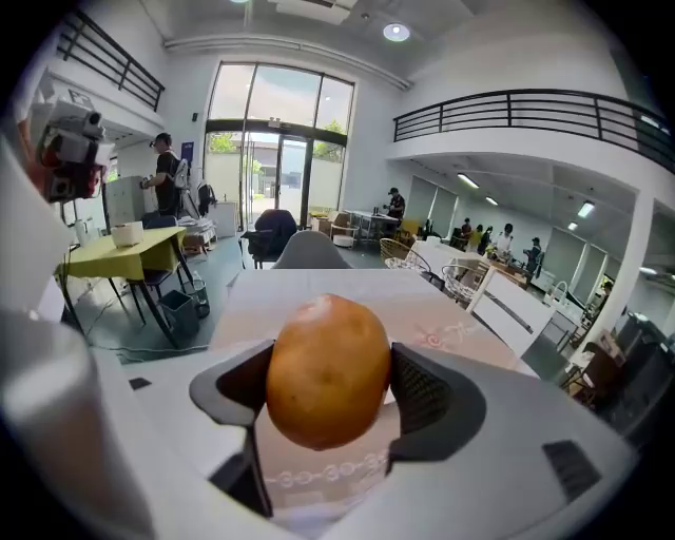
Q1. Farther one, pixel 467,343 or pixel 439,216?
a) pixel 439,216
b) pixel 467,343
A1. a) pixel 439,216

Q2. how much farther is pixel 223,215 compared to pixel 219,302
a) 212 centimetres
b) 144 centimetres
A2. b) 144 centimetres

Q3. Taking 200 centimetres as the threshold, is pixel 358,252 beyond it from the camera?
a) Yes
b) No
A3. a) Yes

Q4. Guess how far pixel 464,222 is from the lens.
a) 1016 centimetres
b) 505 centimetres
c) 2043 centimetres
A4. b) 505 centimetres

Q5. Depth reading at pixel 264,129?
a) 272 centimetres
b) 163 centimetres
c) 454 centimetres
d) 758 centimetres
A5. a) 272 centimetres

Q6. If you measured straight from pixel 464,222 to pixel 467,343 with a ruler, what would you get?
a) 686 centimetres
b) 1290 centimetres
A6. a) 686 centimetres

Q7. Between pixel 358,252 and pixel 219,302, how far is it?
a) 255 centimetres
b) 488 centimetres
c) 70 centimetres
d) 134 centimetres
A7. a) 255 centimetres

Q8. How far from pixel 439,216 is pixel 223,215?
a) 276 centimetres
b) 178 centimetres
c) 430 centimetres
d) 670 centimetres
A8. d) 670 centimetres

